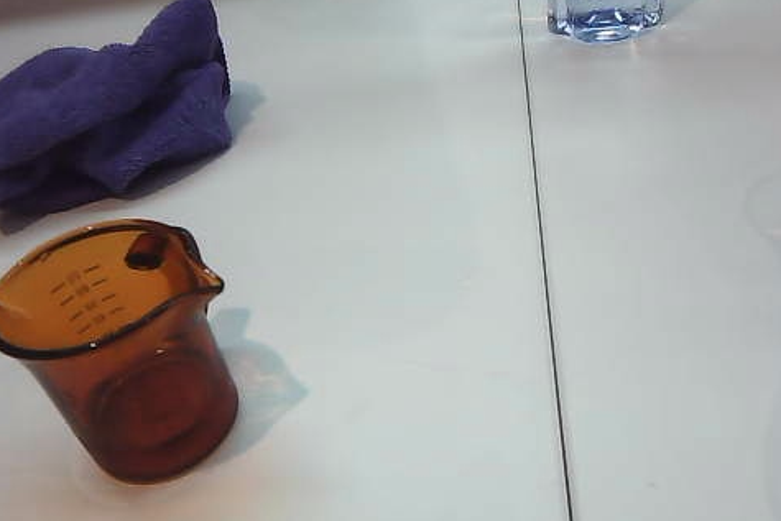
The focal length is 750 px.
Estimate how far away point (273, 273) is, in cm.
30.2
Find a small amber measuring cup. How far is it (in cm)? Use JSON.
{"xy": [102, 311], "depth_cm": 23.7}
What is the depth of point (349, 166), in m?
0.35
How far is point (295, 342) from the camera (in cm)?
27.1
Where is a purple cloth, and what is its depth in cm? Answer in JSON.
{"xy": [76, 122], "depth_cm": 34.0}
